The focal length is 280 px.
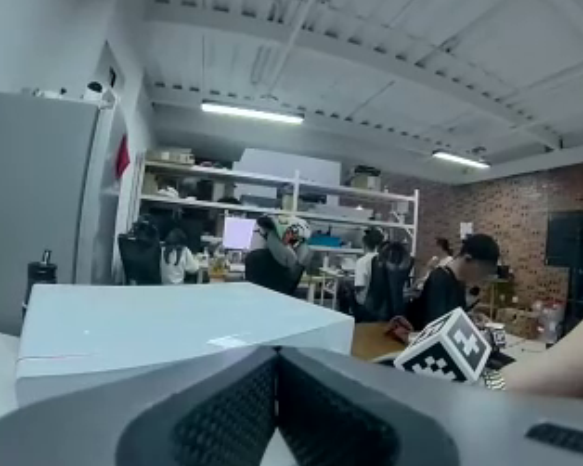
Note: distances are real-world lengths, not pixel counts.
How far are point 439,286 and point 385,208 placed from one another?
3.486 m

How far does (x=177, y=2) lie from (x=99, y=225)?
211.6 centimetres

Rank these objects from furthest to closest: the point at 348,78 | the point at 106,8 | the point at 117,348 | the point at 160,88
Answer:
the point at 160,88, the point at 348,78, the point at 106,8, the point at 117,348

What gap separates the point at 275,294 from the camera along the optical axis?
0.589 metres

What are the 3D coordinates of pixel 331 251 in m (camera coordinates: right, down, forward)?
(0.537, 0.251, 3.765)

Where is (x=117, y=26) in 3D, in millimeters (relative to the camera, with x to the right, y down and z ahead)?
(-1084, -1293, 1314)

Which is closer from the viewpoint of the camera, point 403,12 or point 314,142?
point 403,12

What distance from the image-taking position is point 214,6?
1.830 meters

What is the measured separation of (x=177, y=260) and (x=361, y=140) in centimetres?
332.3

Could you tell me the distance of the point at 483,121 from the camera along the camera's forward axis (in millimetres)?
3253

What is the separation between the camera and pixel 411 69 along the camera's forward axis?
7.826 feet

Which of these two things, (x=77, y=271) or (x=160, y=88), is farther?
(x=160, y=88)

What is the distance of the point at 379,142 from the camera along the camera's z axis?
13.547 ft

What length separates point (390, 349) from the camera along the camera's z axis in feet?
3.425

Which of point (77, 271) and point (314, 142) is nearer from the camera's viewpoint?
point (77, 271)

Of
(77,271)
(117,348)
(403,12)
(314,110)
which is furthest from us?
(314,110)

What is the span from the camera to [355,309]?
2997mm

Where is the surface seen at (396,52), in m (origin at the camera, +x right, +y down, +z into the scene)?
(1.006, -1.668, 2.263)

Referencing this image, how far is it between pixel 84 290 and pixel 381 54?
2.848 metres

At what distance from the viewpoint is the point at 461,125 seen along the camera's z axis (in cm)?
350.7

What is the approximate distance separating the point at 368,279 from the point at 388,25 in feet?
7.848

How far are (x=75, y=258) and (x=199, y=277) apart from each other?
6.793ft

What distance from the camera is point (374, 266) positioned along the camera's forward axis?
267.6cm
